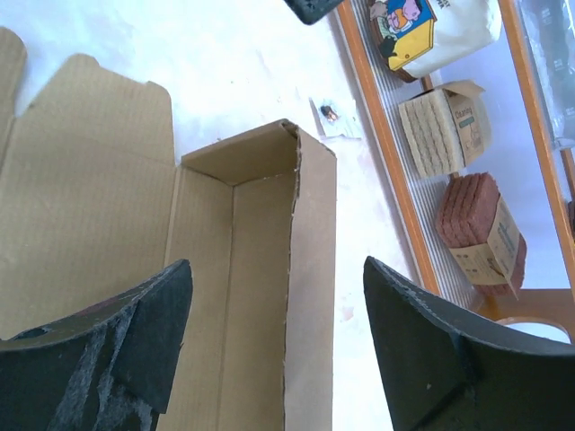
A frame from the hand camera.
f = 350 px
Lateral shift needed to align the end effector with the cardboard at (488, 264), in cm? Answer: Right: 26.3 centimeters.
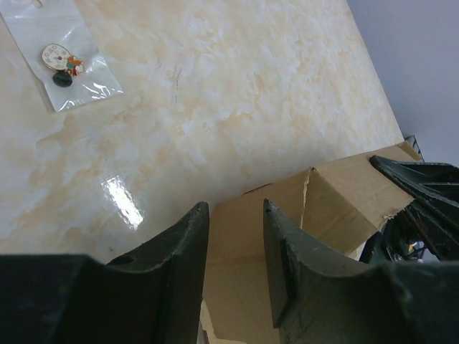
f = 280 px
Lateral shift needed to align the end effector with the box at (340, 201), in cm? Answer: Right: 5.7 centimeters.
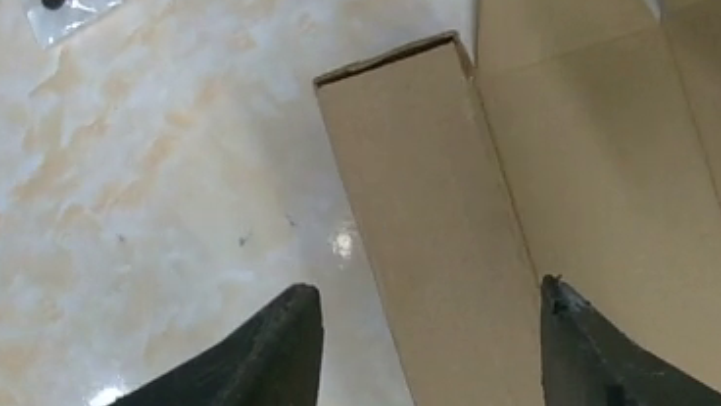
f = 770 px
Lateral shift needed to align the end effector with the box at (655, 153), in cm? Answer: Right: 10.3 centimeters.
